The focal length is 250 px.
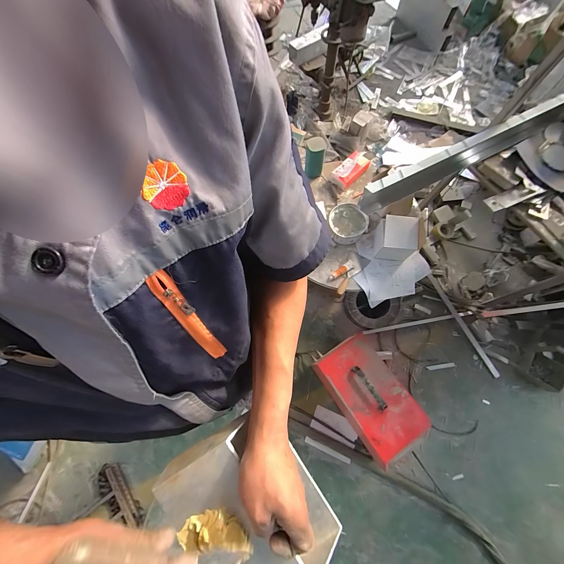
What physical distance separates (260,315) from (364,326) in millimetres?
1110

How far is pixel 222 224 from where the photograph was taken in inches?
6.97

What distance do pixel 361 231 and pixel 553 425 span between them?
4.304ft

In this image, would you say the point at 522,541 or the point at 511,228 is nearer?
the point at 522,541

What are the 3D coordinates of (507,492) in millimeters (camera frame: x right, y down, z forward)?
(1015, 947, 1116)

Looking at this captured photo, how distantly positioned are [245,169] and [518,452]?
1727 mm

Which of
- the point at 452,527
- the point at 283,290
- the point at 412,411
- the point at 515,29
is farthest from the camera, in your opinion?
the point at 515,29

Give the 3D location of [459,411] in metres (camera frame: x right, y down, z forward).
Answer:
(0.882, 0.643, 1.230)

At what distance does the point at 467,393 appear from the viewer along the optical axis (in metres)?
1.255

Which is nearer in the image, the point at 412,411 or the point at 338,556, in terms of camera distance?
the point at 412,411

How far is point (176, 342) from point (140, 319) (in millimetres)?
51

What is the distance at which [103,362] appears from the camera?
163 mm

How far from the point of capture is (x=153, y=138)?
139mm

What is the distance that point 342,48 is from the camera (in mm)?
1674

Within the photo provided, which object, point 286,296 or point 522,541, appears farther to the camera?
point 522,541

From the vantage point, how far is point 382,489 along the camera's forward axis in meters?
1.152

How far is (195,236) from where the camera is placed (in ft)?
0.578

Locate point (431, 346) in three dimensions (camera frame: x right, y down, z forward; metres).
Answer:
(0.792, 0.341, 1.313)

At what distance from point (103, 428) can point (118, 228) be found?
214 millimetres

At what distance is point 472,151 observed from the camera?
101.5 cm

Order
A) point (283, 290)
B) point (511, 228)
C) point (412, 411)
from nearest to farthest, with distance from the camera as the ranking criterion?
point (283, 290) < point (412, 411) < point (511, 228)

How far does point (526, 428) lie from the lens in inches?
46.29

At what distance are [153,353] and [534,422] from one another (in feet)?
5.683
